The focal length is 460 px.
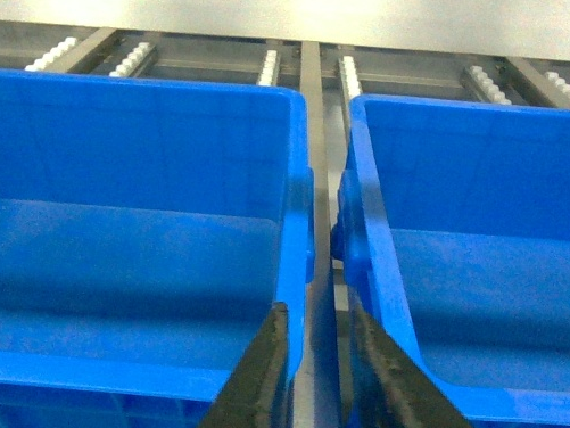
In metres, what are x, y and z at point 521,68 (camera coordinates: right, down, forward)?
(0.502, -0.308, 0.979)

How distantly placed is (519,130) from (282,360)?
1.355 feet

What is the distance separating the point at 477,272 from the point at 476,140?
5.65 inches

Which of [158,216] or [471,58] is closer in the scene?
[158,216]

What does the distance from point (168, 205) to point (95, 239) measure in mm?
88

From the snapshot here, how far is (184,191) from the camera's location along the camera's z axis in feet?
1.67

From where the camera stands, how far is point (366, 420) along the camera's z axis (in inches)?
3.50

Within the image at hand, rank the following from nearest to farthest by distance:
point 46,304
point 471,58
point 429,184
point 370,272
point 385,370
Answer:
1. point 385,370
2. point 370,272
3. point 46,304
4. point 429,184
5. point 471,58

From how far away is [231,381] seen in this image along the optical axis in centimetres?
7.2

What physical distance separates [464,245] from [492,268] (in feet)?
0.13

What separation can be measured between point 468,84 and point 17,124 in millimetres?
898

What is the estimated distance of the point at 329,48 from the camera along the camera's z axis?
102.0cm

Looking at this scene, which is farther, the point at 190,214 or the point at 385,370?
the point at 190,214

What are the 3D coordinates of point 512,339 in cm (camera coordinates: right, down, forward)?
(21.9, 12.2, 44.2)

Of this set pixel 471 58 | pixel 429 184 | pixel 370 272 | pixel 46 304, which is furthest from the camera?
pixel 471 58

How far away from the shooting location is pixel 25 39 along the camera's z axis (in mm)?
1032

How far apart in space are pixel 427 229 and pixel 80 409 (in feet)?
1.41

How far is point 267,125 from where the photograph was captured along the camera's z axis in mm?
451

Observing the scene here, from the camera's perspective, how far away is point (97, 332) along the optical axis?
407 mm

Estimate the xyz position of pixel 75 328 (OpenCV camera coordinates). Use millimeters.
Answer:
(-191, 105, 409)

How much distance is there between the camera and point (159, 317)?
0.42 meters

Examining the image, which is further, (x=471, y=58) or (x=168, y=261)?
(x=471, y=58)

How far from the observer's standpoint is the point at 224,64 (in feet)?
3.42
